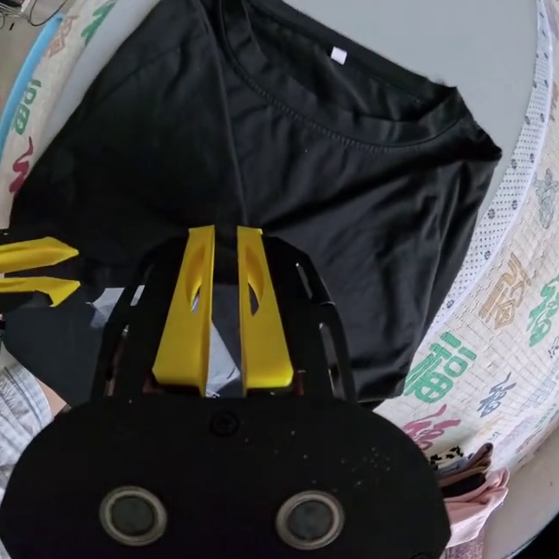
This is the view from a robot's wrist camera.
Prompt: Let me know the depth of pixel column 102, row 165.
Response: about 226 millimetres

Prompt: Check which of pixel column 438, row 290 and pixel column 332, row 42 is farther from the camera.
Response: pixel column 438, row 290

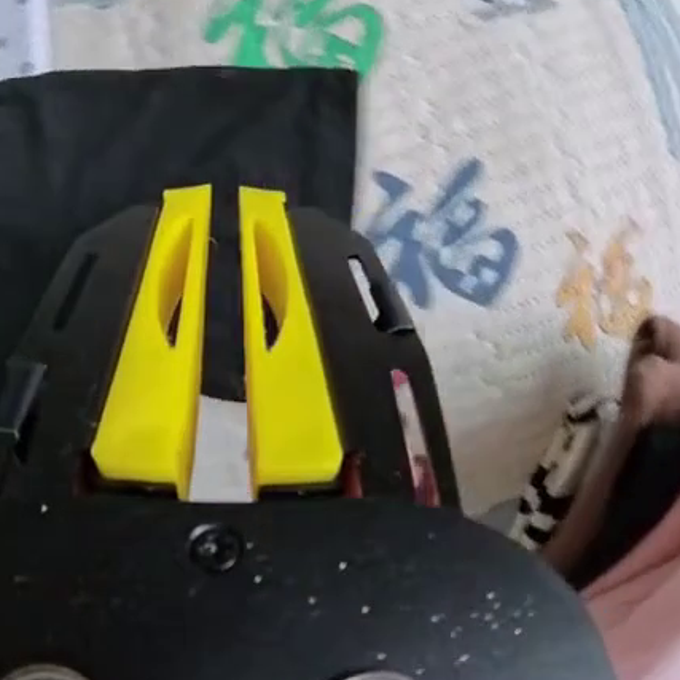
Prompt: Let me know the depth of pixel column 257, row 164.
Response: about 291 millimetres

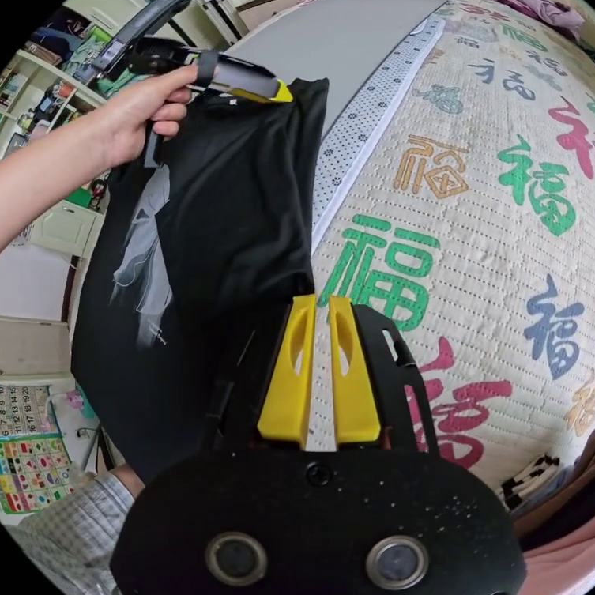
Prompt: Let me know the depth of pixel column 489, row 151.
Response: about 186 millimetres

